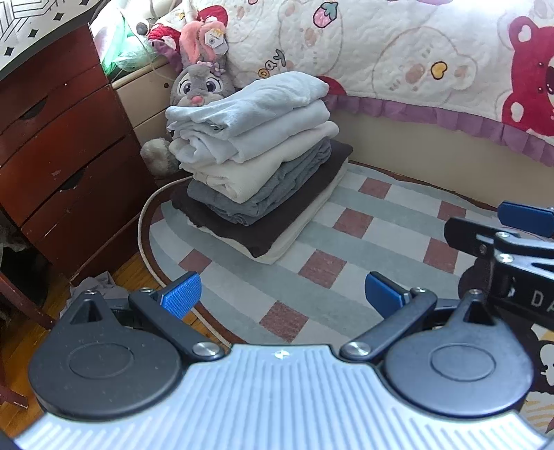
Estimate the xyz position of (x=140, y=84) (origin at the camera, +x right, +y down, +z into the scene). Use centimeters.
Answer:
(-42.8, -40.5, 61.7)

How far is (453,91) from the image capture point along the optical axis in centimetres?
40.4

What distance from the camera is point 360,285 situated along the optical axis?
1.479 ft

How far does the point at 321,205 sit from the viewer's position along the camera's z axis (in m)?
0.579

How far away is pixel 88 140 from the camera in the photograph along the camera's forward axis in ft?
1.300

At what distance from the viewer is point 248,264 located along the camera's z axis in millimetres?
526

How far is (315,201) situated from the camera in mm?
551

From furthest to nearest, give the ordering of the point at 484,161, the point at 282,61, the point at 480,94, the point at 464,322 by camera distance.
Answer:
the point at 282,61 → the point at 484,161 → the point at 480,94 → the point at 464,322

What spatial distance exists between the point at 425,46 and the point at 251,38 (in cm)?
46.5

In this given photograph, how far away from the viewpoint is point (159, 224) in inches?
25.01

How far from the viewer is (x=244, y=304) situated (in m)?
0.463

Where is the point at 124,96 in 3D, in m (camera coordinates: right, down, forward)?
(-0.465, -0.363, 0.596)

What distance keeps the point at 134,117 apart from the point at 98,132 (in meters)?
0.284

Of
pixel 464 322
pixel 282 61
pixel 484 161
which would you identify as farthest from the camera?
pixel 282 61

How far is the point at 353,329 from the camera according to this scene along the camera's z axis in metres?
0.396

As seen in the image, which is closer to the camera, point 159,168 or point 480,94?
point 480,94

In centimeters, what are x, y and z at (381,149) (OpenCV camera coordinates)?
(25.4, -18.1, 62.0)

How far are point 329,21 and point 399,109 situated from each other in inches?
10.49

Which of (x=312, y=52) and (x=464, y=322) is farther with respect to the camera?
(x=312, y=52)

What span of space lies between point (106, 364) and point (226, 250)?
520mm

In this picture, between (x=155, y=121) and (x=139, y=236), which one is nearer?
(x=139, y=236)

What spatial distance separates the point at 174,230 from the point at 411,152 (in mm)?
632

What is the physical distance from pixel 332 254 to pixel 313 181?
0.493 feet
